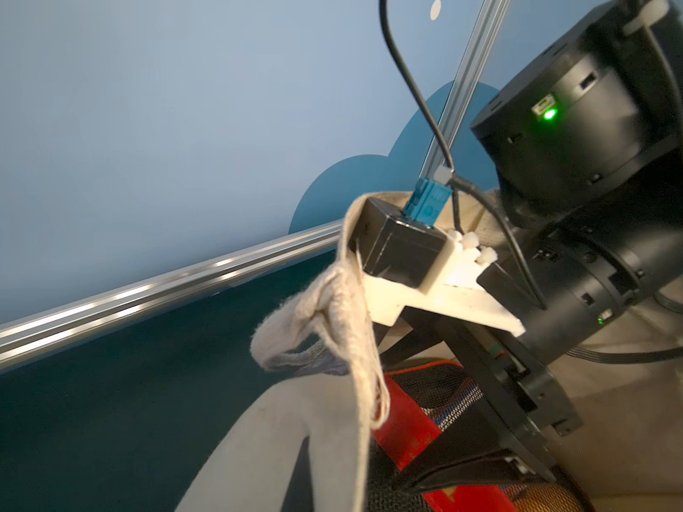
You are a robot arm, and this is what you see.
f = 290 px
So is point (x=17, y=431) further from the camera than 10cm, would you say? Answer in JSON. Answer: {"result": true}
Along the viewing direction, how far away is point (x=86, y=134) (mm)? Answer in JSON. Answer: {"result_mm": 268}
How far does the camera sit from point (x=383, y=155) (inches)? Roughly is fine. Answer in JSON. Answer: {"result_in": 24}
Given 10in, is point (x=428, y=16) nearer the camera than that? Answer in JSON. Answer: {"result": false}
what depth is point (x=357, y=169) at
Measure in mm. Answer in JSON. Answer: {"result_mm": 572}
